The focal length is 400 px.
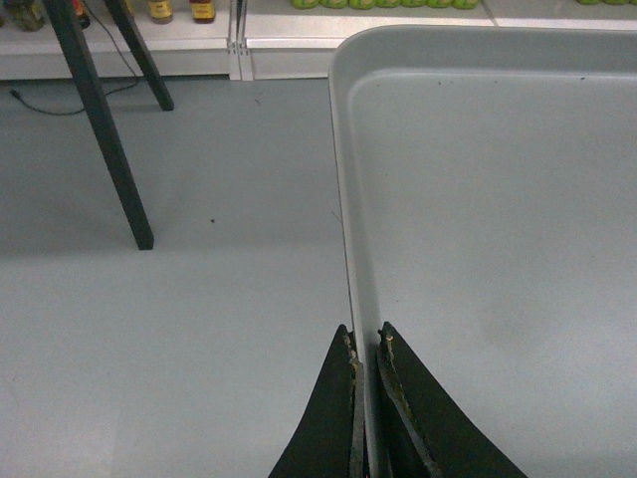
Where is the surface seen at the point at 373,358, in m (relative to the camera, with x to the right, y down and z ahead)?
(0.011, 0.025, 0.090)

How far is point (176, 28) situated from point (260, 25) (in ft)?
0.913

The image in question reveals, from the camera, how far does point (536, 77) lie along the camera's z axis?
17.4 centimetres

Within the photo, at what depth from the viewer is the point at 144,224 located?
1.039 m

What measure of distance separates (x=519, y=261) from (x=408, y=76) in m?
0.090

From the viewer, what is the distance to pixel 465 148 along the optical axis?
5.74 inches

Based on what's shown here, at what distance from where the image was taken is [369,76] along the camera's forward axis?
0.548 ft

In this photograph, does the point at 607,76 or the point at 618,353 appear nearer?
the point at 618,353

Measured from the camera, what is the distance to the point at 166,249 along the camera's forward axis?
108.2 cm

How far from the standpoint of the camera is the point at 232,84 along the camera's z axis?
147.5cm

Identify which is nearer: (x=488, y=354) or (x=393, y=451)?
(x=393, y=451)

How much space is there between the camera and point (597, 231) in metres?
0.129

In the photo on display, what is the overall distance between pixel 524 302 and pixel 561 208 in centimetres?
4.1

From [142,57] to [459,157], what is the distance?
49.40 inches

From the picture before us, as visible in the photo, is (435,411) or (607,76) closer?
(435,411)

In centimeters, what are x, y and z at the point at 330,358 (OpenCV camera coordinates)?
(0.1, 2.3, 8.2)

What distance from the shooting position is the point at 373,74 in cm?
16.7

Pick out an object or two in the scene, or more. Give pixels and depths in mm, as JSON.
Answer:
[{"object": "dark legs", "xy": [100, 129], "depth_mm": 858}]
